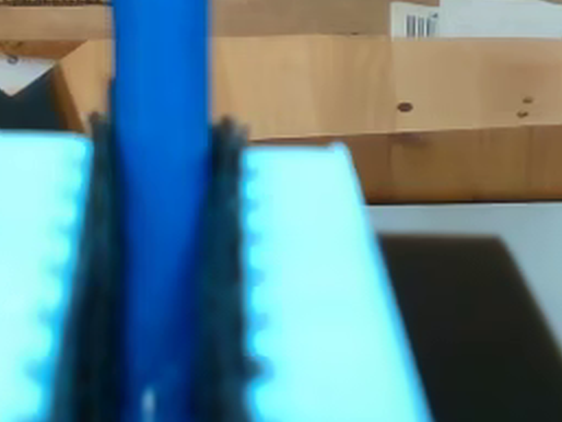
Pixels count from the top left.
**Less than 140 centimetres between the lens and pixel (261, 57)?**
Yes

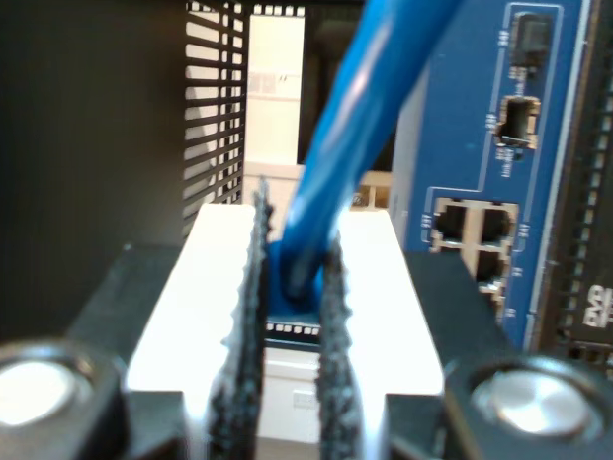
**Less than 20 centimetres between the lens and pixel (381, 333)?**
Yes

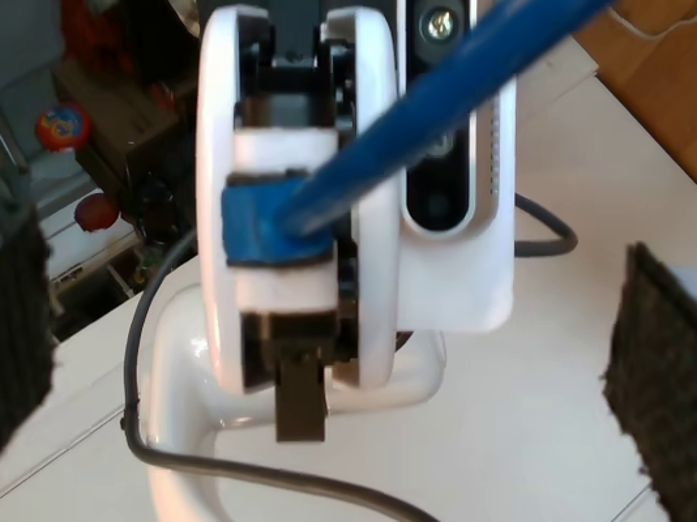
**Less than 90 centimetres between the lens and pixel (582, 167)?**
No

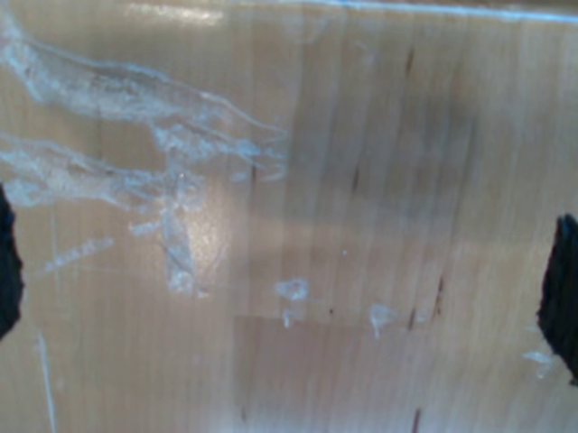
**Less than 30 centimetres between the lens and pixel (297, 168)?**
Yes

